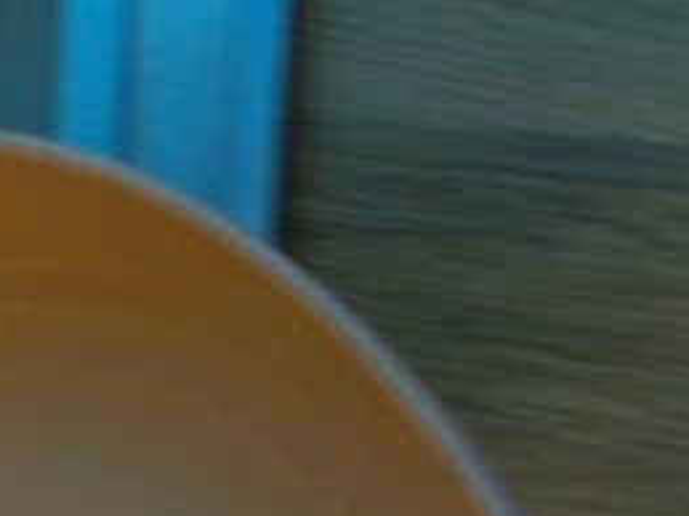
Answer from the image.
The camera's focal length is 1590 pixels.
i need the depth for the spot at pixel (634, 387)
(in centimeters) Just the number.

25.7

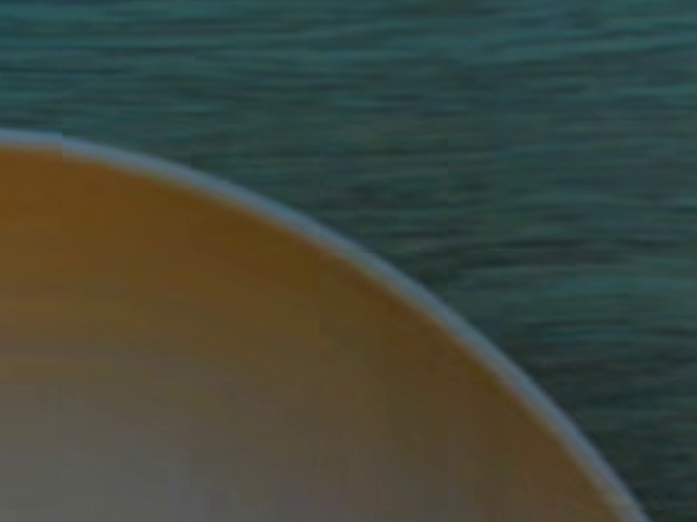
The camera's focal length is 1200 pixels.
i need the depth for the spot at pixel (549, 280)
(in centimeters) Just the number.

15.5

